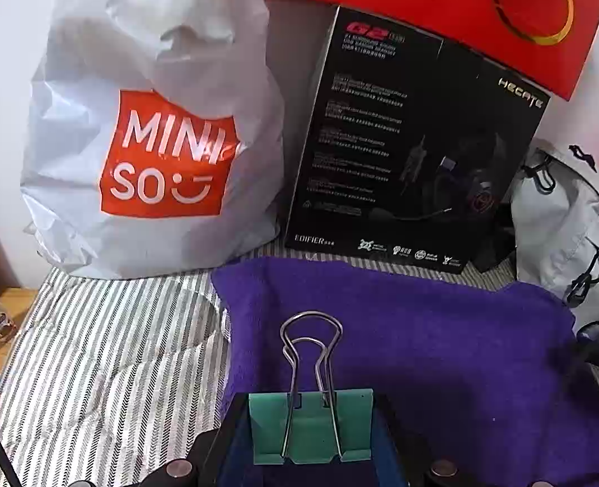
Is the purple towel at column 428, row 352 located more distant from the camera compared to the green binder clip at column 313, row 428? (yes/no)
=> yes
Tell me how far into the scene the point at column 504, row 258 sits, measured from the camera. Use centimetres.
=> That's 41 cm.
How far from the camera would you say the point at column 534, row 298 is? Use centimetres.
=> 30 cm, roughly.
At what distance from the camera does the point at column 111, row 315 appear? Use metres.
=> 0.24 m.
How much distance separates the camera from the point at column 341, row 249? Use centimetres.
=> 35 cm or so.
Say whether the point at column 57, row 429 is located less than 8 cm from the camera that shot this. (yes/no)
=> no
